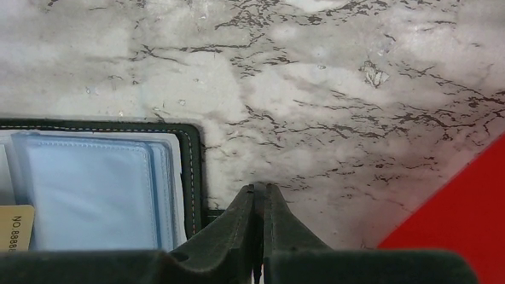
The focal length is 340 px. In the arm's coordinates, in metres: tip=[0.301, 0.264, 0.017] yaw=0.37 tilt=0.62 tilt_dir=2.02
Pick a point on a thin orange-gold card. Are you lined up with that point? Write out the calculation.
Thin orange-gold card: pixel (15, 217)
Where the gripper would land if lowered straight down: (263, 191)
Error right in the image ≈ -0.109 m
Error up in the image ≈ -0.008 m
Image right, in the arm's axes = (cos(yaw), sin(yaw)) = (cos(0.37), sin(0.37)) = (0.932, 0.362)
Image up, in the arm's axes = (-sin(yaw), cos(yaw)) = (-0.362, 0.932)
Move = error right × image right + error up × image up = -0.109 × (0.932, 0.362) + (-0.008) × (-0.362, 0.932) = (-0.099, -0.047) m
Target = tip + move = (0.301, 0.264) + (-0.099, -0.047) = (0.202, 0.217) m
Length of the move = √((-0.099)² + (-0.047)²) = 0.110 m
Lined up (within 0.02 m)? 0.110 ≥ 0.02, so no
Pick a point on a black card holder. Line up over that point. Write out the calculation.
Black card holder: pixel (186, 134)
Where the gripper would land if lowered straight down: (263, 191)
Error right in the image ≈ -0.033 m
Error up in the image ≈ 0.027 m
Image right, in the arm's axes = (cos(yaw), sin(yaw)) = (cos(0.37), sin(0.37)) = (0.932, 0.362)
Image up, in the arm's axes = (-sin(yaw), cos(yaw)) = (-0.362, 0.932)
Move = error right × image right + error up × image up = -0.033 × (0.932, 0.362) + 0.027 × (-0.362, 0.932) = (-0.041, 0.013) m
Target = tip + move = (0.301, 0.264) + (-0.041, 0.013) = (0.260, 0.277) m
Length of the move = √((-0.041)² + 0.013²) = 0.043 m
Lined up before moving (within 0.02 m)? 0.043 ≥ 0.02, so no
